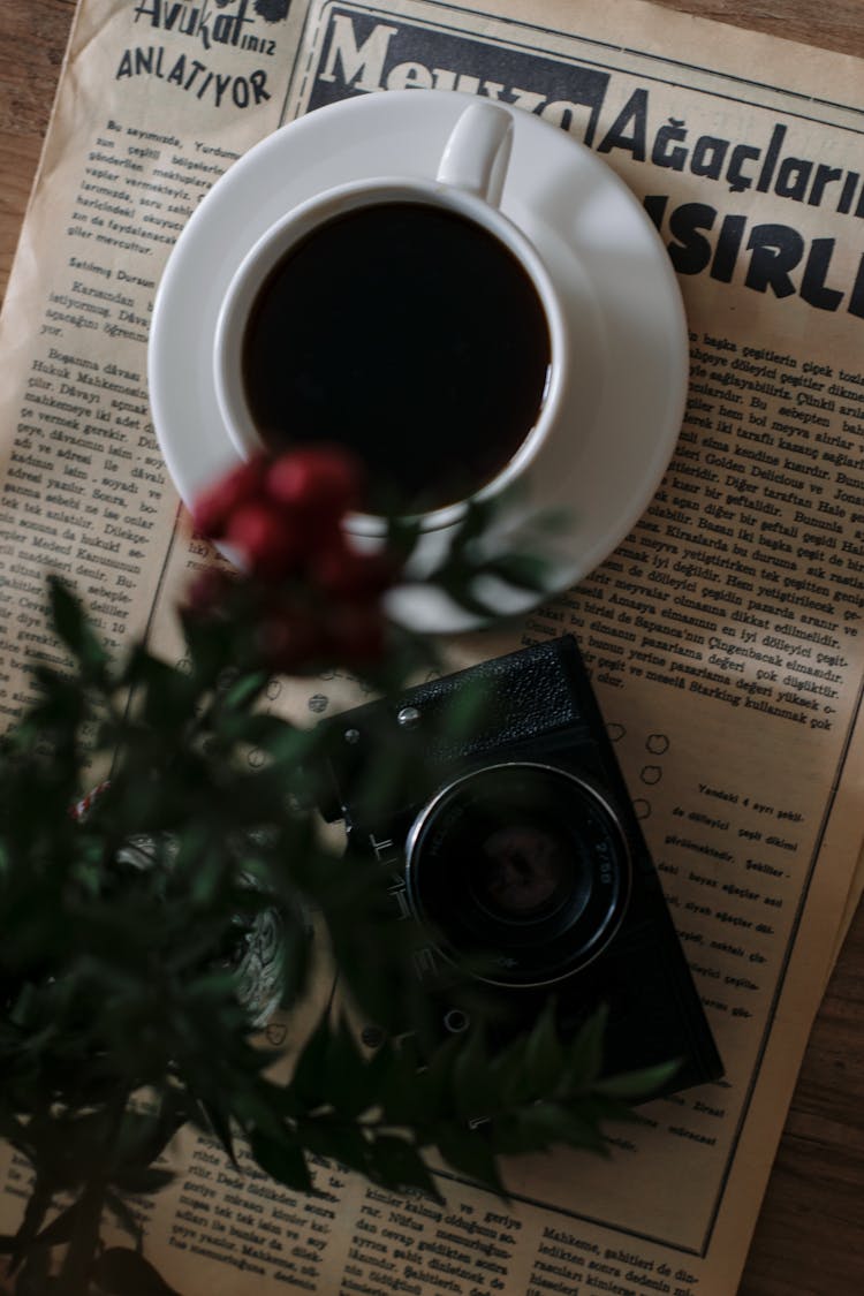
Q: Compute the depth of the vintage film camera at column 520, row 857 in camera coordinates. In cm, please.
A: 50.2
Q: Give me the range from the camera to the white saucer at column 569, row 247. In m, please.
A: 0.508
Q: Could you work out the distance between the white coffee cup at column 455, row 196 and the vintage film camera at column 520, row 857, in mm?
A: 173
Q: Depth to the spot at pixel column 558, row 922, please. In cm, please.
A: 49.6
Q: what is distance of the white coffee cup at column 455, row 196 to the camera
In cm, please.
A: 47.6
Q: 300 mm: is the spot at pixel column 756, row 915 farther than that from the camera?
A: yes
